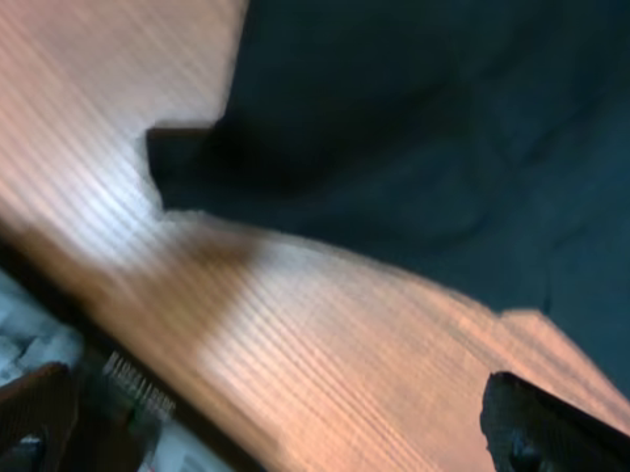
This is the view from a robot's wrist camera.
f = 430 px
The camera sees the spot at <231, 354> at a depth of 223 millimetres.
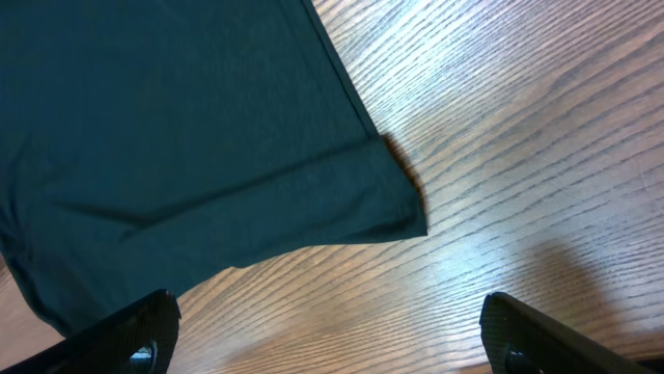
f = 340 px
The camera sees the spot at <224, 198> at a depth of 322 millimetres.
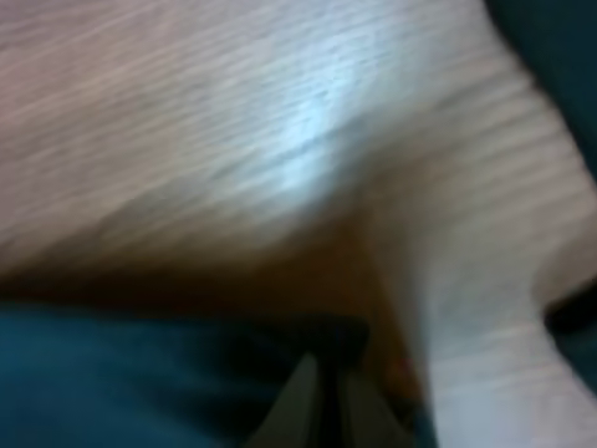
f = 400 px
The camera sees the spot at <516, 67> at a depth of 159 millimetres.
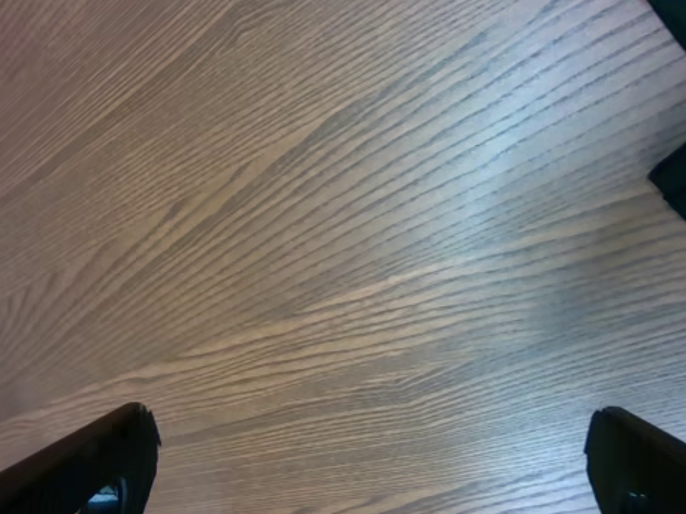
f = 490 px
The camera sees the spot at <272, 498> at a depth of 439 millimetres.
